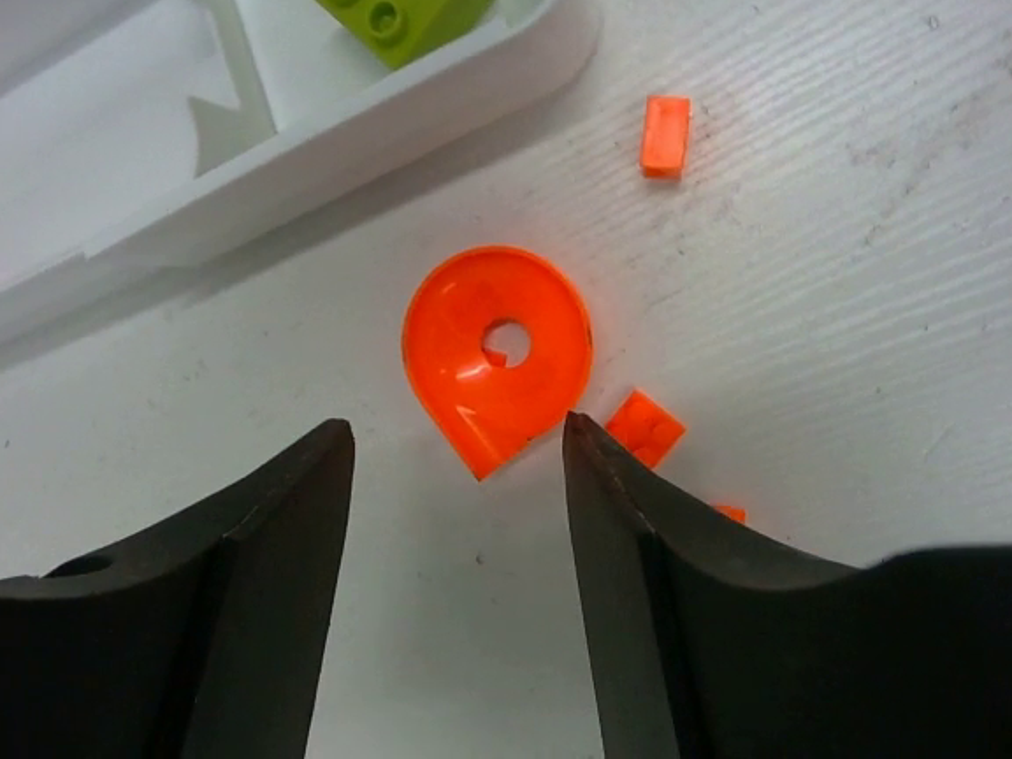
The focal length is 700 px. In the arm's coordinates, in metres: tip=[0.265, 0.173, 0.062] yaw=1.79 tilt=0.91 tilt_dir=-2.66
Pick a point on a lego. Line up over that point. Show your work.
Lego: at (647, 433)
Going straight down, the gripper lands at: (499, 416)
Gap right in the picture ≈ 0.036 m
Gap up in the picture ≈ -0.005 m
Picture right, in the arm's axes = (cos(yaw), sin(yaw)) = (cos(1.79), sin(1.79)) = (-0.217, 0.976)
Picture up, in the arm's axes = (-sin(yaw), cos(yaw)) = (-0.976, -0.217)
Move = gap right × picture right + gap up × picture up = 0.036 × (-0.217, 0.976) + (-0.005) × (-0.976, -0.217) = (-0.003, 0.036) m
Goal = tip + move = (0.265, 0.173) + (-0.003, 0.036) = (0.262, 0.209) m
Length of the move = √((-0.003)² + 0.036²) = 0.036 m
Lined up already (within 0.02 m)? 0.036 ≥ 0.02, so no
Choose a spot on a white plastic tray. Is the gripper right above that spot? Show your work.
White plastic tray: at (139, 101)
Going straight down, the gripper lands at: (499, 416)
Gap right in the picture ≈ -0.112 m
Gap up in the picture ≈ 0.092 m
Picture right, in the arm's axes = (cos(yaw), sin(yaw)) = (cos(1.79), sin(1.79)) = (-0.217, 0.976)
Picture up, in the arm's axes = (-sin(yaw), cos(yaw)) = (-0.976, -0.217)
Move = gap right × picture right + gap up × picture up = -0.112 × (-0.217, 0.976) + 0.092 × (-0.976, -0.217) = (-0.065, -0.129) m
Goal = tip + move = (0.265, 0.173) + (-0.065, -0.129) = (0.200, 0.044) m
Length of the move = √((-0.065)² + (-0.129)²) = 0.144 m
Lined up (within 0.02 m)? 0.144 ≥ 0.02, so no
